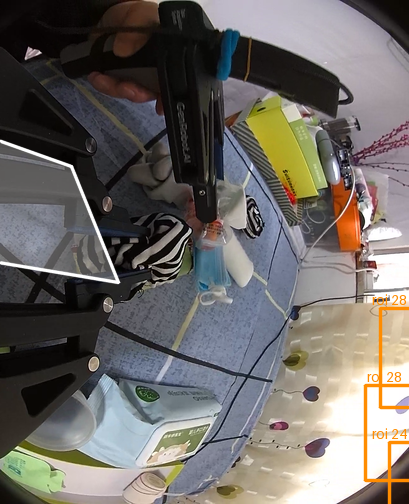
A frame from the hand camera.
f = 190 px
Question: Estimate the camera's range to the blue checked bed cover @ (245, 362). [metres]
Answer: 0.308

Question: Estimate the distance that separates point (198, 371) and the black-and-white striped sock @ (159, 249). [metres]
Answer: 0.195

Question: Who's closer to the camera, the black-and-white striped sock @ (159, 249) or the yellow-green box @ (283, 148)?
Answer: black-and-white striped sock

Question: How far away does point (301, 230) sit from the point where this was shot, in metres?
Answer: 0.594

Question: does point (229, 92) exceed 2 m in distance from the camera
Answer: No.

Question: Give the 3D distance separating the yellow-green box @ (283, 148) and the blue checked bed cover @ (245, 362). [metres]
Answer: 0.474

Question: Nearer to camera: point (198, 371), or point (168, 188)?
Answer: point (168, 188)

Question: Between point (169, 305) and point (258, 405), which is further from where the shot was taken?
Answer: point (258, 405)

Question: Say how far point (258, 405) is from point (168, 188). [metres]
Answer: 0.492

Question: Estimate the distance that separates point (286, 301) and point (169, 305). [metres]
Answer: 0.360

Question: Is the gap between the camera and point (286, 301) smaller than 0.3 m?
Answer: No.

